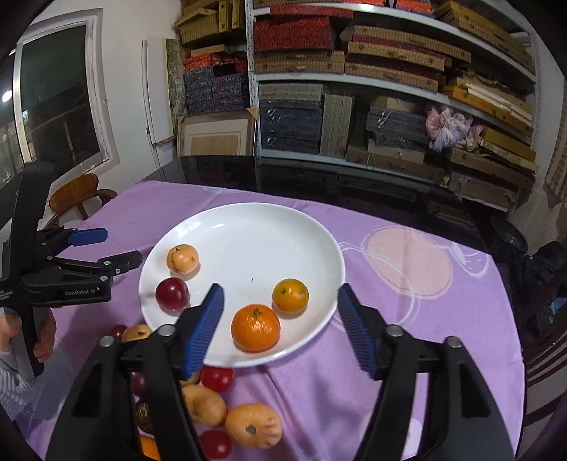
Operator: Can you estimate how far point (445,292) is from point (105,331)? (Unit: cm)
Robot: 48.3
Operator: Need to know the nearer one: point (445,292) or point (105,331).
Robot: point (105,331)
Operator: Has point (277,268) got more than 20 centimeters of space between it and the camera? Write 1 for yes and 0 for no.
Robot: 1
